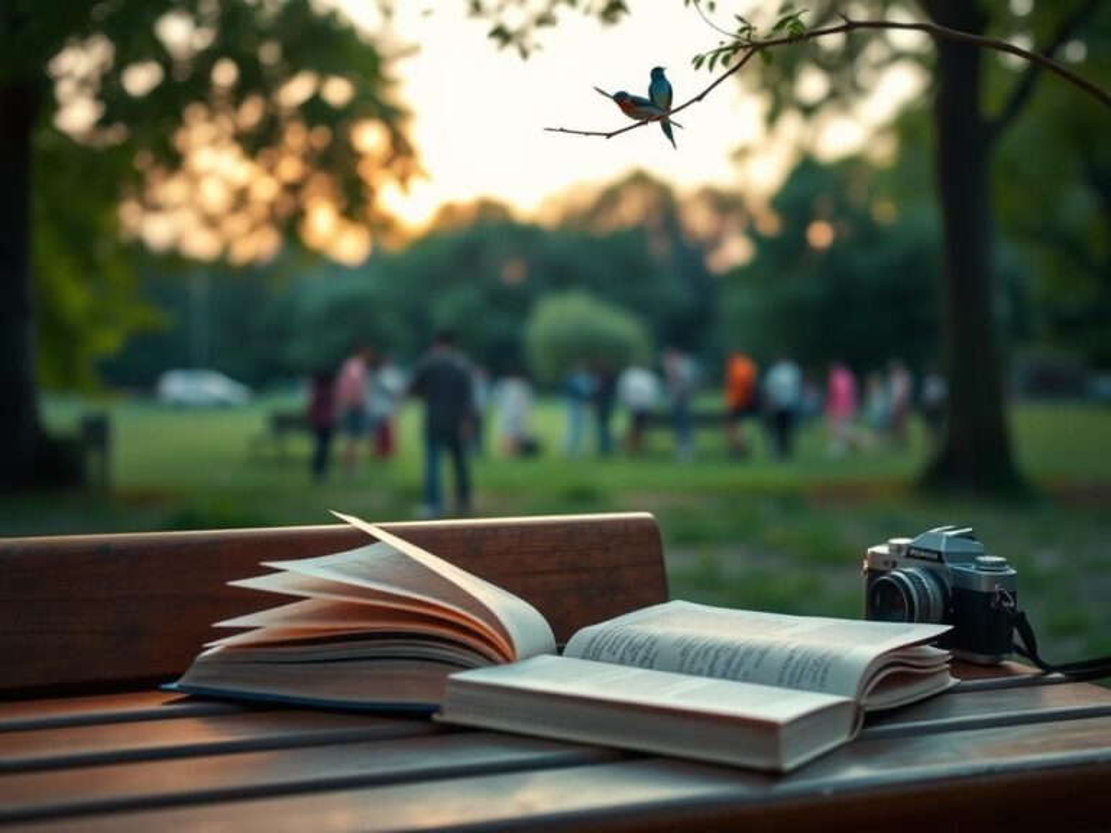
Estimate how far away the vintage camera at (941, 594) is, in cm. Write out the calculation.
Opposite edges: (864, 594), (1018, 594)
Physical size ≈ 20.7 cm
Apparent size = 1018 − 864 = 154 px
Focal length ≈ 1440 px
Distance = focal length × physical size ÷ apparent size = 1440 × 20.7 ÷ 154 = 193.6 cm
